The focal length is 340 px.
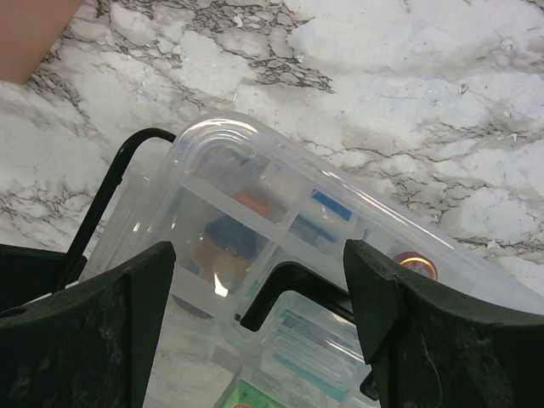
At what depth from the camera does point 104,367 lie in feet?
0.280

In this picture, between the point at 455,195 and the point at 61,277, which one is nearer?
the point at 61,277

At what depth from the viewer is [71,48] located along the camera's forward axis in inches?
10.37

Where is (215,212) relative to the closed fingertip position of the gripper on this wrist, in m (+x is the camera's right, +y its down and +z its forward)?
(-0.019, -0.015, 0.002)

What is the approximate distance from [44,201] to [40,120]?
0.069 metres

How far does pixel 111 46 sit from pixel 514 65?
0.317 metres

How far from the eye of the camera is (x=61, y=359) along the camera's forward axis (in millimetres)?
68

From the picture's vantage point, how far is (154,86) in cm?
26.7

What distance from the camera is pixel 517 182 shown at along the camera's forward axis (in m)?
0.274

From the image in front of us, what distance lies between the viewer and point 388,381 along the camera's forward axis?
0.313ft

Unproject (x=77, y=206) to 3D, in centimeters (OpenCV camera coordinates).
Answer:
(-17.0, 0.1, 28.8)

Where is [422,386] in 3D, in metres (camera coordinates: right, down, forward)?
(0.035, 0.042, 0.077)

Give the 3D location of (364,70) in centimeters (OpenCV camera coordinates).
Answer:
(7.1, -10.6, 26.1)

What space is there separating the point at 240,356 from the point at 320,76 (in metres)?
0.208

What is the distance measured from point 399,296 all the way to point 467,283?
89 mm

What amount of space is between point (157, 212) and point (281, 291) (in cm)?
6.7

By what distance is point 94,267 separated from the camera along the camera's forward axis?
0.531 feet

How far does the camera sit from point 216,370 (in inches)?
12.37

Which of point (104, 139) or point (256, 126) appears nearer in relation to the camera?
point (256, 126)

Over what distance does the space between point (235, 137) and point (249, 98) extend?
0.136 m

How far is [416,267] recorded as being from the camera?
0.500 feet

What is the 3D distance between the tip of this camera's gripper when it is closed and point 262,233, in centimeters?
0.7

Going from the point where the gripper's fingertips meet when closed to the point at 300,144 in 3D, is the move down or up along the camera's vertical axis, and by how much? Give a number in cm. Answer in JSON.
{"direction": "up", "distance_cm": 6.8}

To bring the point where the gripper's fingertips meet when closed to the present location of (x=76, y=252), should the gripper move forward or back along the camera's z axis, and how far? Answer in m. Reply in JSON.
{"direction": "forward", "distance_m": 0.026}

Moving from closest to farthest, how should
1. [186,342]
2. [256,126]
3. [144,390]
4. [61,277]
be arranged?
[144,390] < [256,126] < [61,277] < [186,342]

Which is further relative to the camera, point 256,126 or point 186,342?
point 186,342

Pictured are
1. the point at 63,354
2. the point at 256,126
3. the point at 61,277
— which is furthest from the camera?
the point at 61,277
